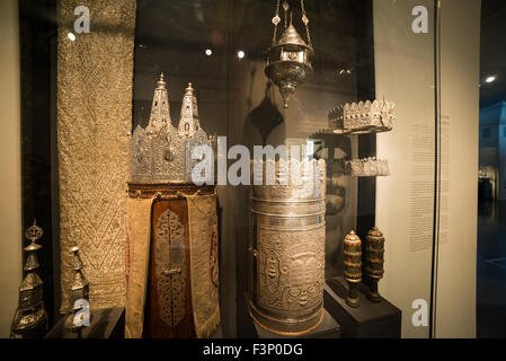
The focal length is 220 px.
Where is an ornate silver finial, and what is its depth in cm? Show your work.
Position in the image: (30, 293)
Opposite edges: (27, 337), (34, 220)
Span in pixels = √((34 - 27)² + (337 - 220)²) = 117 px
Physical span ≈ 39.2 cm
Depth = focal length · physical span / span in pixels = 220 · 39.2 / 117 = 73.7 cm
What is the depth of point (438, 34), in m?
0.920
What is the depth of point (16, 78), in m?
0.796
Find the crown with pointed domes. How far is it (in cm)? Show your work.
Position in the image: (167, 140)
Opposite edges: (152, 182), (188, 84)
Span in pixels = √((188 - 152)² + (182 - 84)²) = 104 px
Physical span ≈ 37.0 cm
Depth = focal length · physical span / span in pixels = 220 · 37.0 / 104 = 78.3 cm
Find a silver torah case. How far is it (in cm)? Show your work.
Position in the image: (287, 251)
Opposite edges: (283, 334), (294, 160)
Span in pixels = √((294 - 283)² + (334 - 160)²) = 174 px
Physical span ≈ 66.3 cm
Depth = focal length · physical span / span in pixels = 220 · 66.3 / 174 = 83.8 cm
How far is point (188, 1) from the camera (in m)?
1.004
